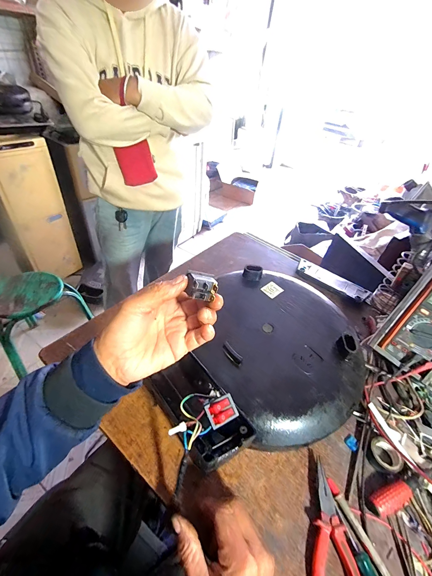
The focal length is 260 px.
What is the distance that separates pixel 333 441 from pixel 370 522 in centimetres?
9.3

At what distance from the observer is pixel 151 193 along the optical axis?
835 mm

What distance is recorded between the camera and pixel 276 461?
36.7 cm

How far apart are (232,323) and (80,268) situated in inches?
70.10

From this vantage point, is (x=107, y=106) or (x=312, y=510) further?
(x=107, y=106)

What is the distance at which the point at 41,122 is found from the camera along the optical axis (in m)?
1.284

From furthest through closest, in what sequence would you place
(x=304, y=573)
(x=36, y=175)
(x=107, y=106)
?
(x=36, y=175) > (x=107, y=106) > (x=304, y=573)

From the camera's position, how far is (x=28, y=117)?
1.229 metres

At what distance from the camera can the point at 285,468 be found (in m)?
0.362

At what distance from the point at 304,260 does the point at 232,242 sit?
0.212 meters

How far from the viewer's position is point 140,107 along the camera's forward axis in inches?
26.79

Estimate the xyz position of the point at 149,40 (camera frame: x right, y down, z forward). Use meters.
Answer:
(-0.183, -0.682, 0.707)

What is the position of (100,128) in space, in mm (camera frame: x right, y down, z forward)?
(-312, -430, 692)

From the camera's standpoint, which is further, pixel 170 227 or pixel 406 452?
pixel 170 227

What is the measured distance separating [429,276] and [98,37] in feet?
3.128

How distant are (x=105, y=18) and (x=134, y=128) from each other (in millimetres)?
268

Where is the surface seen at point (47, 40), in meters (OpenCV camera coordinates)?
(-0.414, -0.607, 0.629)

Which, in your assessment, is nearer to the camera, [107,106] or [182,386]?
[182,386]

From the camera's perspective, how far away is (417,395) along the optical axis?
0.454 m

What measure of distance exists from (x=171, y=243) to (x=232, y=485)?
93.0 cm

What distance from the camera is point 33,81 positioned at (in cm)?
175.9

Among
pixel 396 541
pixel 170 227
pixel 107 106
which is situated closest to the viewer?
pixel 396 541

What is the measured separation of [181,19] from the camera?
2.437 feet
